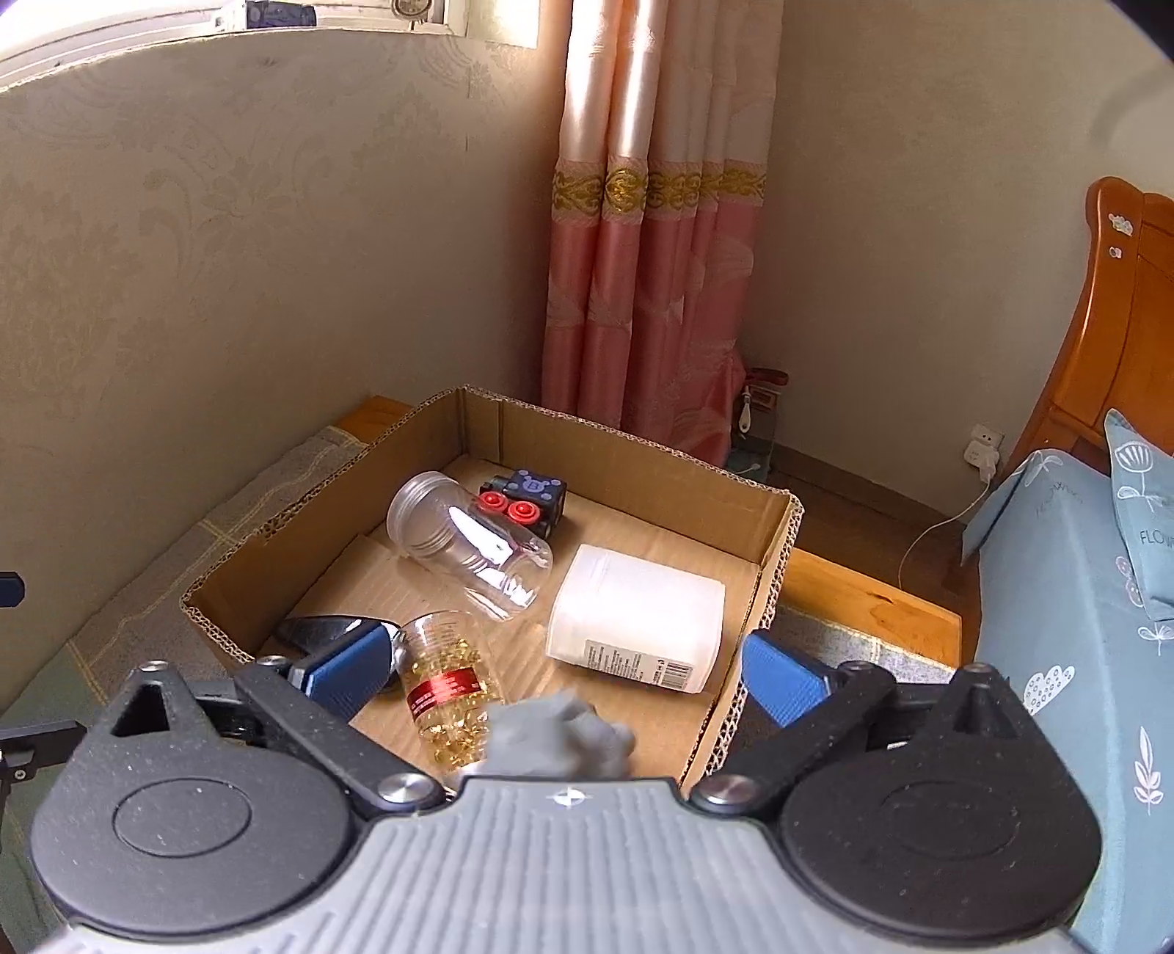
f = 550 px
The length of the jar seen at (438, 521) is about 10.1 cm.
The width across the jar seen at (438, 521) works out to 4.7 cm.
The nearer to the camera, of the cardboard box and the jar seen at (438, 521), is the jar.
